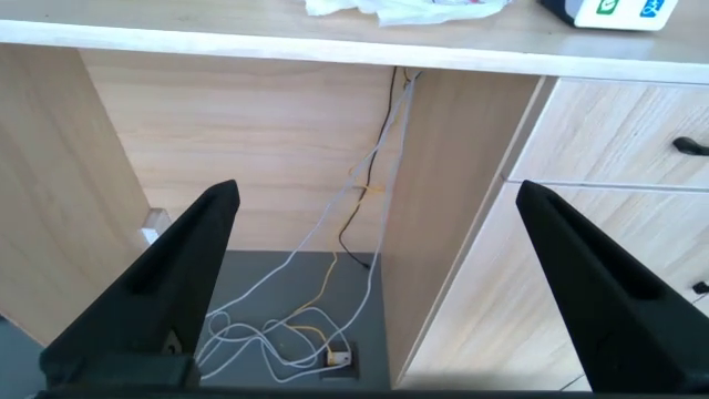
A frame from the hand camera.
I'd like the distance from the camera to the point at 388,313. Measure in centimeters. 114.1cm
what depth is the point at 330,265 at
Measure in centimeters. 131.3cm
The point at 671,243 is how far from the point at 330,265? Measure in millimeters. 966mm
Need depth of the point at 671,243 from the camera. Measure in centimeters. 52.8cm
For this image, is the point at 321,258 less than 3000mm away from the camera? Yes
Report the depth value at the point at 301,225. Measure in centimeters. 125.4cm
